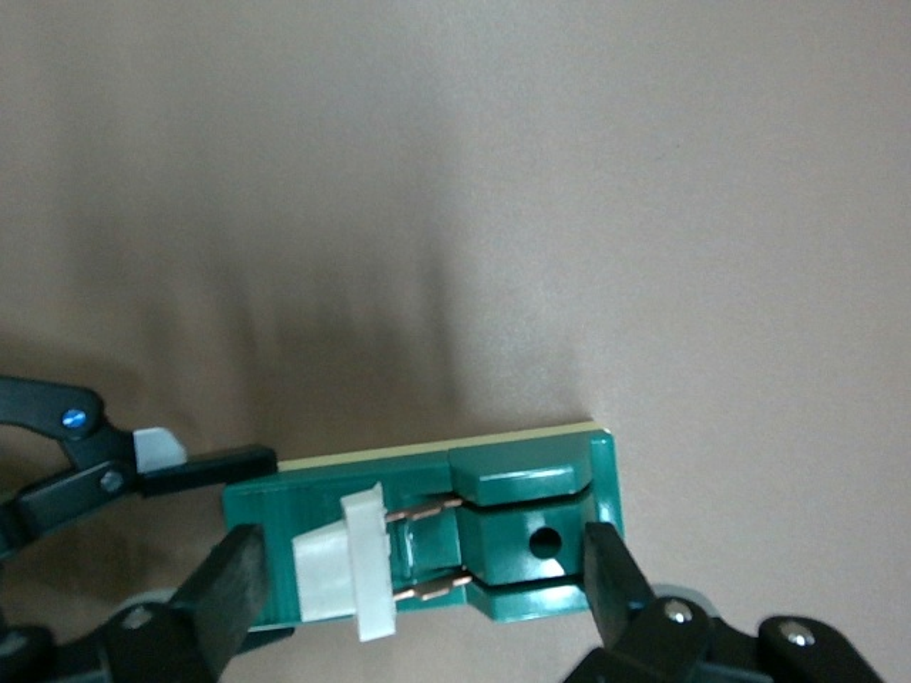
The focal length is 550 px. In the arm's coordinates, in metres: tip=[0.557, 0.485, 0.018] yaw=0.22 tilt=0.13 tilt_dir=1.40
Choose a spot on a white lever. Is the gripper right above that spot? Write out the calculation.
White lever: at (349, 571)
Where the gripper would land: (422, 543)
Gap right in the picture ~ -0.020 m
Gap up in the picture ~ -0.001 m
Picture right, in the arm's axes = (cos(yaw), sin(yaw)) = (cos(0.22), sin(0.22)) = (0.976, 0.218)
Picture up, in the arm's axes = (-sin(yaw), cos(yaw)) = (-0.218, 0.976)
Move = gap right * picture right + gap up * picture up = -0.020 * (0.976, 0.218) + (-0.001) * (-0.218, 0.976) = (-0.019, -0.005) m
Target = tip + move = (0.557, 0.485) + (-0.019, -0.005) = (0.538, 0.480) m
Length of the move = sqrt((-0.019)**2 + (-0.005)**2) = 0.01965 m
Lined up (within 0.02 m)? 0.01965 < 0.02, so yes
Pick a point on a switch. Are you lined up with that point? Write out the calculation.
Switch: at (534, 534)
Where the gripper would land: (422, 543)
Gap right in the picture ~ 0.030 m
Gap up in the picture ~ 0.007 m
Picture right, in the arm's axes = (cos(yaw), sin(yaw)) = (cos(0.22), sin(0.22)) = (0.976, 0.218)
Picture up, in the arm's axes = (-sin(yaw), cos(yaw)) = (-0.218, 0.976)
Move = gap right * picture right + gap up * picture up = 0.030 * (0.976, 0.218) + 0.007 * (-0.218, 0.976) = (0.028, 0.013) m
Target = tip + move = (0.557, 0.485) + (0.028, 0.013) = (0.585, 0.498) m
Length of the move = sqrt(0.028**2 + 0.013**2) = 0.031 m
Lined up (within 0.02 m)? 0.031 >= 0.02, so no
